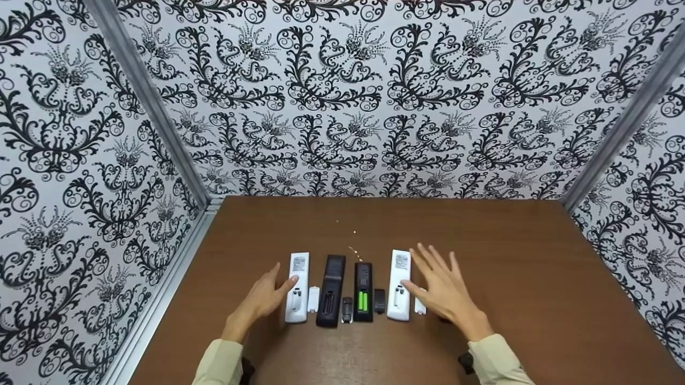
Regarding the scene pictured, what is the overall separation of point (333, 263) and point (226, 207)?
43.7cm

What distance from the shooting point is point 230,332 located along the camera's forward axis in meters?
0.493

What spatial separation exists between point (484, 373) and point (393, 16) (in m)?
0.649

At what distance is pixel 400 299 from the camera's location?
0.652 metres

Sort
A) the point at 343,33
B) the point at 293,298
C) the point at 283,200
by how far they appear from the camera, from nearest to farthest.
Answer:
the point at 343,33 → the point at 293,298 → the point at 283,200

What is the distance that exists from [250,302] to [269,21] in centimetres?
56.1

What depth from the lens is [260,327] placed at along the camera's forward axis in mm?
637

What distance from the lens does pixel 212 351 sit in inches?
17.70

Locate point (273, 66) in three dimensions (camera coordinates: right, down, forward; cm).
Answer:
(-15.4, -28.2, 63.9)

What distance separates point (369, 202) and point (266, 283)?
44.8 cm

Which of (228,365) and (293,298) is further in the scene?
(293,298)

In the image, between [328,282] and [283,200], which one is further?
[283,200]

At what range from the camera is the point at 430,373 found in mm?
549

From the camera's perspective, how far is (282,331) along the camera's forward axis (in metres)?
0.629

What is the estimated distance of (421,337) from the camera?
606 millimetres

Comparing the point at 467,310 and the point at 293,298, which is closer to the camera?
the point at 467,310

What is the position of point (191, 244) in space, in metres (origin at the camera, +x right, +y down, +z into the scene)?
(-0.454, 0.166, 0.849)

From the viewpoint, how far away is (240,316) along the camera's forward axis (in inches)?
20.16

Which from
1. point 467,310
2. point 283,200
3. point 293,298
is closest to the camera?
point 467,310

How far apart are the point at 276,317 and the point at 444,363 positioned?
37.4cm

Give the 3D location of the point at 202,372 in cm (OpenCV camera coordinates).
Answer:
(-21.2, 28.0, 42.9)

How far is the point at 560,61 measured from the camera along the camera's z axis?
1.976 ft

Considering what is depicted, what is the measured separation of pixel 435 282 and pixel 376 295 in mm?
182
